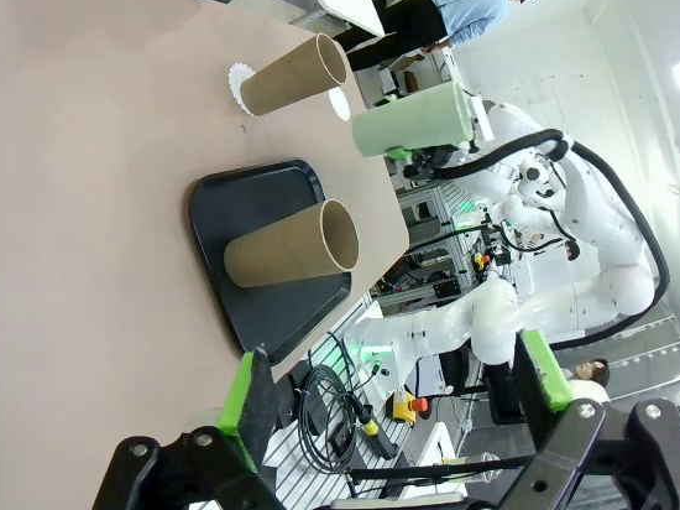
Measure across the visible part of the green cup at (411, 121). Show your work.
Real size ≈ 7.3 cm
Opposite edges: (404, 99), (420, 147)
Size in pixels = √((420 − 404)² + (147 − 99)²) = 51 px
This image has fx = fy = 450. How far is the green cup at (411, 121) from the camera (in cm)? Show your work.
Distance from the camera = focal length × real size ÷ size in pixels = 450 × 7.3 ÷ 51 = 64.4 cm
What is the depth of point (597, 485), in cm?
257.3
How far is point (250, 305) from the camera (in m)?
0.580
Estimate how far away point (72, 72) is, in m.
0.400
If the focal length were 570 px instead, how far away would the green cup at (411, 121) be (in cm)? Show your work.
Distance from the camera = focal length × real size ÷ size in pixels = 570 × 7.3 ÷ 51 = 81.6 cm
